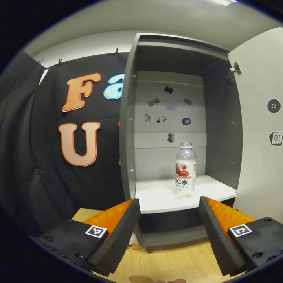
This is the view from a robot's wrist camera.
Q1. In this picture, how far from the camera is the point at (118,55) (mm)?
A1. Maybe 816 mm.

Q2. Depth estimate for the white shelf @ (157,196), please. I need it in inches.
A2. The camera is 15.0 in from the white shelf @ (157,196).

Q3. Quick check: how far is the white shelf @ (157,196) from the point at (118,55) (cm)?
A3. Estimated: 114.4 cm.

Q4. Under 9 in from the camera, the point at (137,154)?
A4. no

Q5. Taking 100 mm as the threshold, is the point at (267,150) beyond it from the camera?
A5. yes

